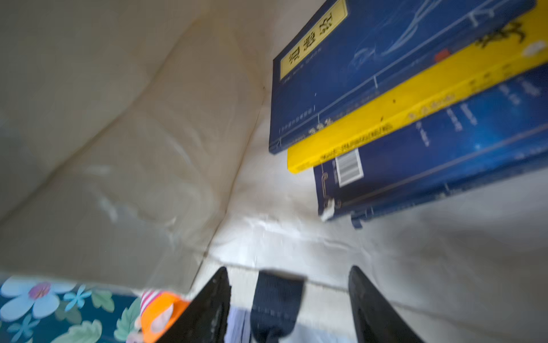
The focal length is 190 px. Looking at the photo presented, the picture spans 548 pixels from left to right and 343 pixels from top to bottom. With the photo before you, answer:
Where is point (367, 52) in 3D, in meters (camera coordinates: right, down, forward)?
(0.063, -0.080, 0.143)

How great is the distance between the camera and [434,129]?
0.13 m

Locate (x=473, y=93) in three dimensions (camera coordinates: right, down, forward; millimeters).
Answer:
(115, -41, 115)

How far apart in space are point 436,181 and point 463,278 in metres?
0.06

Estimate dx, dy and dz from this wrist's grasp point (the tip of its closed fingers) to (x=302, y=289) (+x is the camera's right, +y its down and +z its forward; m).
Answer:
(0.017, 0.050, 0.075)

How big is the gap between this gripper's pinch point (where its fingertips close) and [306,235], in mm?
94

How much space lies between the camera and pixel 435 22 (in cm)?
11.3

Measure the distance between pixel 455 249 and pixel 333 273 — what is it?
0.283 feet

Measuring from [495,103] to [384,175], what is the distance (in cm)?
6.9

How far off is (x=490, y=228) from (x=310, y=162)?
123 mm

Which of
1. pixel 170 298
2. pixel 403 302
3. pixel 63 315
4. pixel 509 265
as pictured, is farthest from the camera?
pixel 63 315

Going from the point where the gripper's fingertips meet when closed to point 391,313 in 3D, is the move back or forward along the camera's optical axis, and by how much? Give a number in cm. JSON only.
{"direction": "back", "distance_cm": 2.8}

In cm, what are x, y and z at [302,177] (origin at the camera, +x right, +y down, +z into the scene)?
(2.3, 1.1, 21.6)

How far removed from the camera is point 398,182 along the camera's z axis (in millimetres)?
136

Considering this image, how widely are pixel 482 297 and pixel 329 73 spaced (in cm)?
17.3

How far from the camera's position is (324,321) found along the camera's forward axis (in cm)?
16.0

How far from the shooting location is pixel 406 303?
0.13 metres

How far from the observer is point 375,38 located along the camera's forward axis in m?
0.14

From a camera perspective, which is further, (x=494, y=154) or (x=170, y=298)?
(x=170, y=298)

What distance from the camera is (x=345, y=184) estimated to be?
163 millimetres

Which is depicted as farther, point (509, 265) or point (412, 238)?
point (412, 238)

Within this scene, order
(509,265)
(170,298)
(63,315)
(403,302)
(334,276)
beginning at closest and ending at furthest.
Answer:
(509,265) → (403,302) → (334,276) → (170,298) → (63,315)

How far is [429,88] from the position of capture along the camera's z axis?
122mm

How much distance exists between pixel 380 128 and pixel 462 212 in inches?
2.84

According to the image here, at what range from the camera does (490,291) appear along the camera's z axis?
0.356 feet

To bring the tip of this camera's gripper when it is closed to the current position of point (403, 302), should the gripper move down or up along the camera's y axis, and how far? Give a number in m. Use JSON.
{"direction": "down", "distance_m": 0.037}

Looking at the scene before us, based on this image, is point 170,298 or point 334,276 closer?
point 334,276
